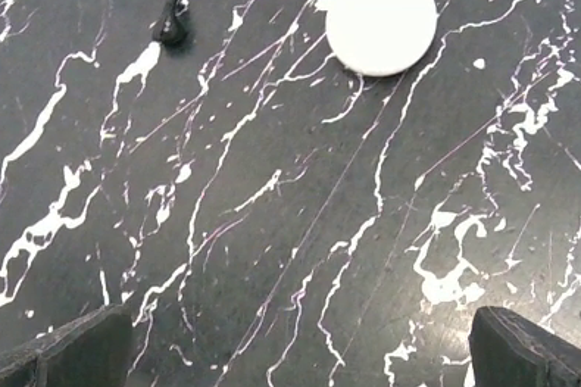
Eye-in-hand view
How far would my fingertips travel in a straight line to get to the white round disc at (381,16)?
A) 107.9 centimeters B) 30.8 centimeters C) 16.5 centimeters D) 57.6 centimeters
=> C
